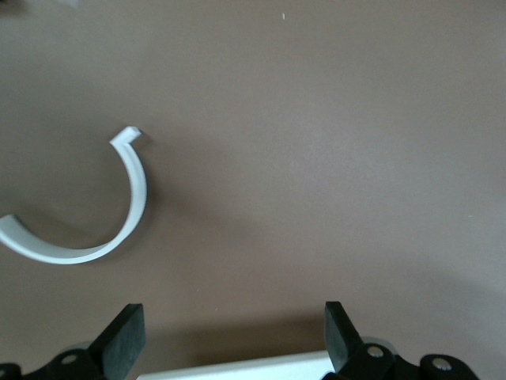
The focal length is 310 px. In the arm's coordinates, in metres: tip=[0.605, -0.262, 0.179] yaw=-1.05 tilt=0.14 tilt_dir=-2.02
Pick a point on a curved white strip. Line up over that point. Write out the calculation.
Curved white strip: pixel (127, 231)
Spot straight below the gripper: (233, 214)
Offset right in the image ≈ -0.115 m
Offset up in the image ≈ -0.010 m
Image right, in the arm's axes = (cos(yaw), sin(yaw)) = (cos(-1.05), sin(-1.05)) = (0.498, -0.867)
Image up, in the arm's axes = (-sin(yaw), cos(yaw)) = (0.867, 0.498)
Move = offset right × image right + offset up × image up = -0.115 × (0.498, -0.867) + (-0.010) × (0.867, 0.498) = (-0.066, 0.095) m
Target = tip + move = (0.605, -0.262) + (-0.066, 0.095) = (0.539, -0.167) m
Length of the move = √((-0.066)² + 0.095²) = 0.116 m
Lined up already (within 0.02 m)? 0.116 ≥ 0.02, so no
